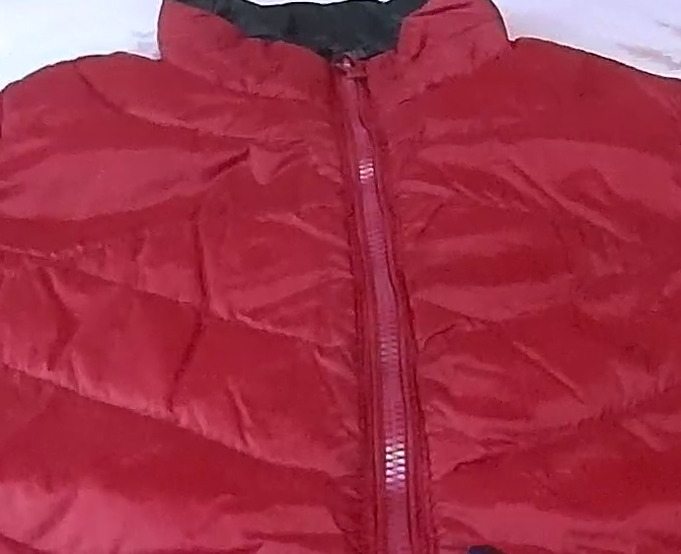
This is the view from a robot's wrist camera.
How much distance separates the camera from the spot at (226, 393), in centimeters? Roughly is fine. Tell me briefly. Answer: The estimated depth of the spot at (226, 393) from the camera is 22 centimeters.
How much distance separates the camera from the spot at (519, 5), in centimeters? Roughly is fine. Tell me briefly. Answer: The estimated depth of the spot at (519, 5) from the camera is 46 centimeters.
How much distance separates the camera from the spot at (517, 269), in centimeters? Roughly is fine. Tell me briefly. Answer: The estimated depth of the spot at (517, 269) from the camera is 27 centimeters.
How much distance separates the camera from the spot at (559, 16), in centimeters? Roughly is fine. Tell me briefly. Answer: The estimated depth of the spot at (559, 16) from the camera is 45 centimeters.
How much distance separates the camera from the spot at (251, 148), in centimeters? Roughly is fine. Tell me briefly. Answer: The estimated depth of the spot at (251, 148) from the camera is 31 centimeters.
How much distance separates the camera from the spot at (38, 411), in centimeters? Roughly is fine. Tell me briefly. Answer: The estimated depth of the spot at (38, 411) from the camera is 21 centimeters.
